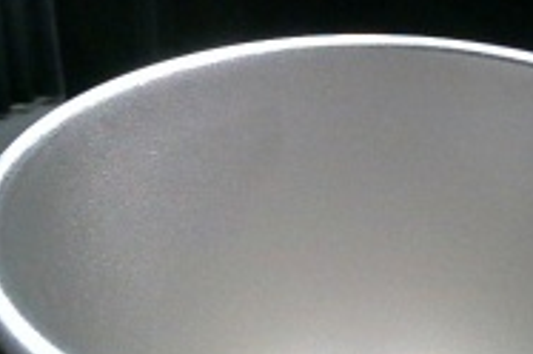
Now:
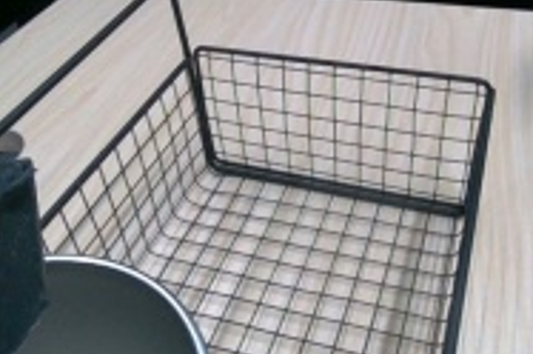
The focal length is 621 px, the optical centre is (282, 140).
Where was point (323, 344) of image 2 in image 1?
out of view
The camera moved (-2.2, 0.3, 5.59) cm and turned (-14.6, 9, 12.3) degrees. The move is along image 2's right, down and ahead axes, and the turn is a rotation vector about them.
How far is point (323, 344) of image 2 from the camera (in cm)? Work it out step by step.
In image 1: out of view, so can't triangulate
Estimated depth ≈ 26.1 cm
